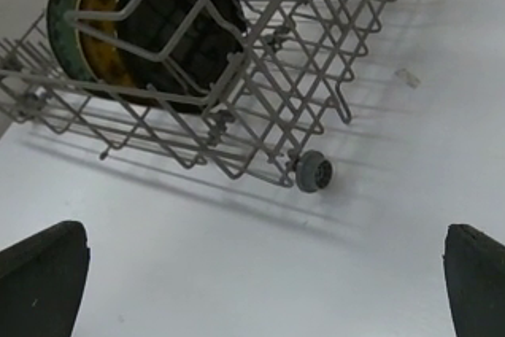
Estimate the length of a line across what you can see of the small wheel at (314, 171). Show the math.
Actual size ~ 3.2 cm
Endpoints: (314, 151), (314, 191)
Size in pixels = 191 - 151 = 40 px
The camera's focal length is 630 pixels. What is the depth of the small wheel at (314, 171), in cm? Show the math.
Distance = focal length * actual size / size in pixels = 630 * 3.2 / 40 = 50.4 cm
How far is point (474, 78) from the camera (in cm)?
52.7
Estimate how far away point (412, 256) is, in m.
0.460
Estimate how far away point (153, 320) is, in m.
0.539
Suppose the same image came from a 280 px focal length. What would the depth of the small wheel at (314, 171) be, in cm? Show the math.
Distance = focal length * actual size / size in pixels = 280 * 3.2 / 40 = 22.4 cm
